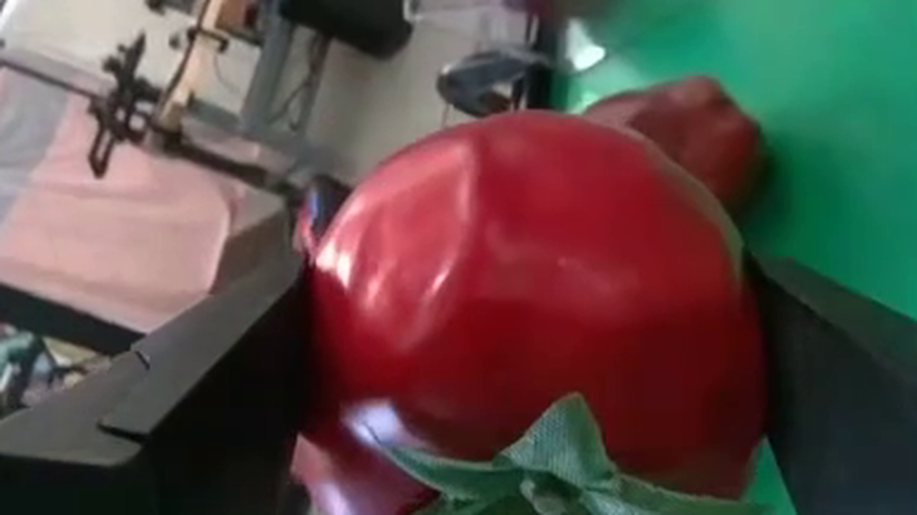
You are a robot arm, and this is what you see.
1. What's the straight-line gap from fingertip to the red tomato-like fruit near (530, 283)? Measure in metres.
approximately 0.025 m
